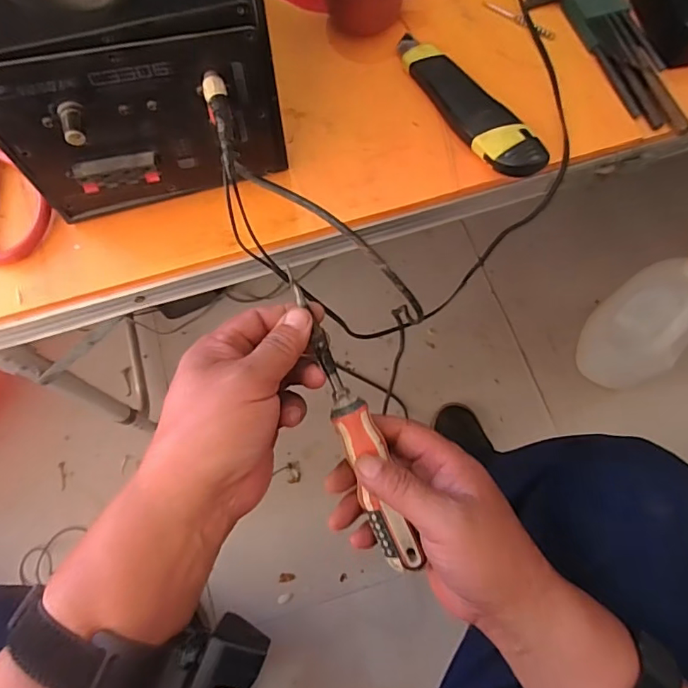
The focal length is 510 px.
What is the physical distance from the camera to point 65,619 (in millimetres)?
228

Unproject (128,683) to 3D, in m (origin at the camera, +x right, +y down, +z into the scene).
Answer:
(-0.097, 0.153, 0.231)

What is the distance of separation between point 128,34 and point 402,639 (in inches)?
30.25

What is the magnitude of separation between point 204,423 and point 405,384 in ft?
2.158

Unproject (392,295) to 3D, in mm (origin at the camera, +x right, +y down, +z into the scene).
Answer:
(90, -90, 943)

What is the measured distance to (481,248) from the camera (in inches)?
37.59

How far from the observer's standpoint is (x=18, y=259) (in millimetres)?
353

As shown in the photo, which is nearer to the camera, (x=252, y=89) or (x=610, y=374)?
(x=252, y=89)

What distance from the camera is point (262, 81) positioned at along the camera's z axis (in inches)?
11.47

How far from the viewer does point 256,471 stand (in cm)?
28.1

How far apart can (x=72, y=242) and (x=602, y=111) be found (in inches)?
16.40

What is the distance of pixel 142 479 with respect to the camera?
10.02 inches

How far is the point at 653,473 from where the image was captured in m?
0.355

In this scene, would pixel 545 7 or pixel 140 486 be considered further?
pixel 545 7

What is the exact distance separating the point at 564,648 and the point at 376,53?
0.436 meters

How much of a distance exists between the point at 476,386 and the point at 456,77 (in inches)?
22.67

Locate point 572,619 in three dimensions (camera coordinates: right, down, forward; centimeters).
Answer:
(12.0, 14.5, 27.3)

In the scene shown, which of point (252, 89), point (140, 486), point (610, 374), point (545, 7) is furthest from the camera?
point (610, 374)

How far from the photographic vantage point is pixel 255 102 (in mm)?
301

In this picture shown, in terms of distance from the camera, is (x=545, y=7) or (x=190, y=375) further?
(x=545, y=7)

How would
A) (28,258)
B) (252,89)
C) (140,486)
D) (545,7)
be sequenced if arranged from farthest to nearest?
(545,7) > (28,258) > (252,89) > (140,486)

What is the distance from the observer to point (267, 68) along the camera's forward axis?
0.944 feet

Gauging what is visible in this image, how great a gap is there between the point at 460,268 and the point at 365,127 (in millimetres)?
615
